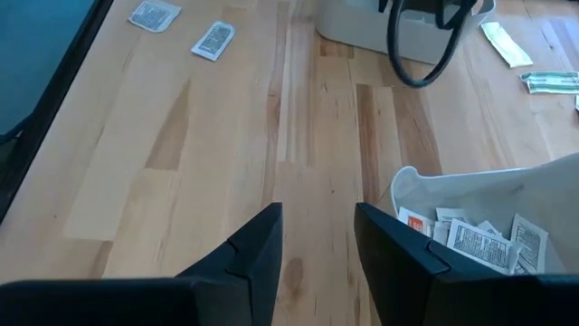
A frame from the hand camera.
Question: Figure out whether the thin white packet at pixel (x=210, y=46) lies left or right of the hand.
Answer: left

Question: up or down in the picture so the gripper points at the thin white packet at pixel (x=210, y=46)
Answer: up

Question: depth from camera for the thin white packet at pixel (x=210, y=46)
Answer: 35.3cm

